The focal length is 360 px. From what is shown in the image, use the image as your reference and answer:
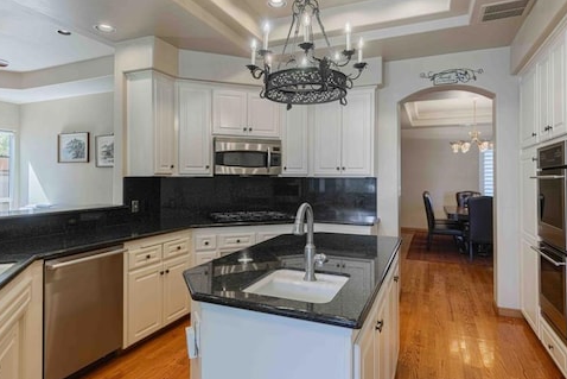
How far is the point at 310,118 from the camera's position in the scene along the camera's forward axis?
13.8 ft

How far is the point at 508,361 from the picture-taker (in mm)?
2781

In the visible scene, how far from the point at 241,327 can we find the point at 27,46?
4.78 m

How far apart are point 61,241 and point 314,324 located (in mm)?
2102

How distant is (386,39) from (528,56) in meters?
1.18

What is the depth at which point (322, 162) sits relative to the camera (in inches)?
164

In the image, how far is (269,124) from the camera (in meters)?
4.13

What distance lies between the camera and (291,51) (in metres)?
3.86

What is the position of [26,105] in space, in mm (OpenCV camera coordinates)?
(-4679, -1534, 6279)

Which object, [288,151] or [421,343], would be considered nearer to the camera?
[421,343]

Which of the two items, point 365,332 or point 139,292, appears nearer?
point 365,332

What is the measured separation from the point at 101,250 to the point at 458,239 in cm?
634

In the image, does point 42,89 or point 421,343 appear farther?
point 42,89

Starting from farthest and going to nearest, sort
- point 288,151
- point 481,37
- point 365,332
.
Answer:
1. point 288,151
2. point 481,37
3. point 365,332

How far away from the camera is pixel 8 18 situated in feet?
11.5

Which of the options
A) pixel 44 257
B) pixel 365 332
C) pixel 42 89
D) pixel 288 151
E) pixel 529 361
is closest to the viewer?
pixel 365 332

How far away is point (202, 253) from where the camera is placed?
346 centimetres

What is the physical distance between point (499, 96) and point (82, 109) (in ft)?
19.5

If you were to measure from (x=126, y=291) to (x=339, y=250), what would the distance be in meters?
1.64

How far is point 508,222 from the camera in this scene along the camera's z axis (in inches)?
144

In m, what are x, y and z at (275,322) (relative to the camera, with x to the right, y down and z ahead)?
(-0.03, 0.47, 1.30)

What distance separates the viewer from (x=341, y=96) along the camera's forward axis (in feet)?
7.18

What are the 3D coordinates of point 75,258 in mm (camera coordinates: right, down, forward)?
(-1348, 442, 2282)
